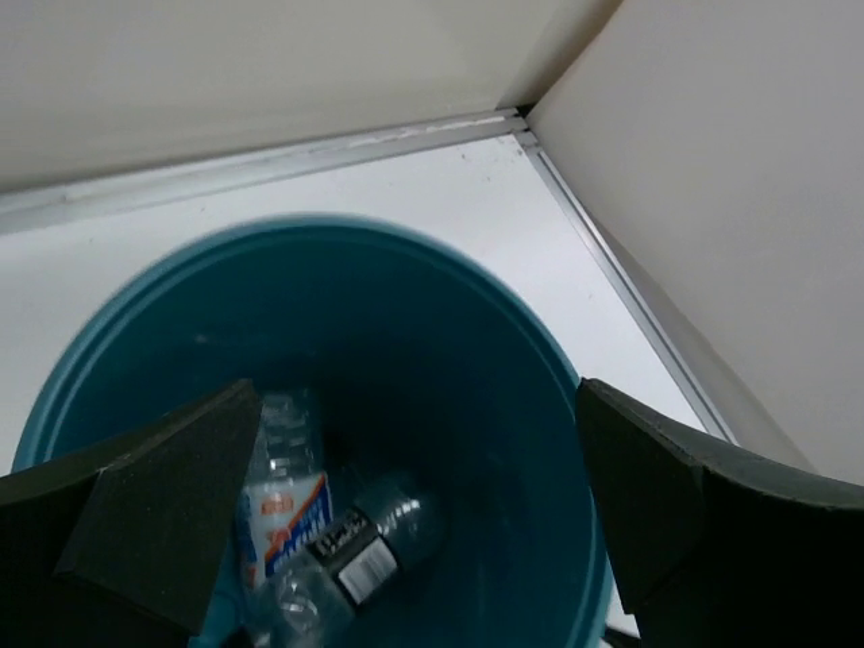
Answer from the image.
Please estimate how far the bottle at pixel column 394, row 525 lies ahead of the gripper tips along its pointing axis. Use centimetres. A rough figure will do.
4
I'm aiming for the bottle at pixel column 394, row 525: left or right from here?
left
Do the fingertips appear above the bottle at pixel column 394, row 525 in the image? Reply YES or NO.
YES
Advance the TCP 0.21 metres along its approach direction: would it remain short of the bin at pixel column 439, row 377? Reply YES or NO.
NO
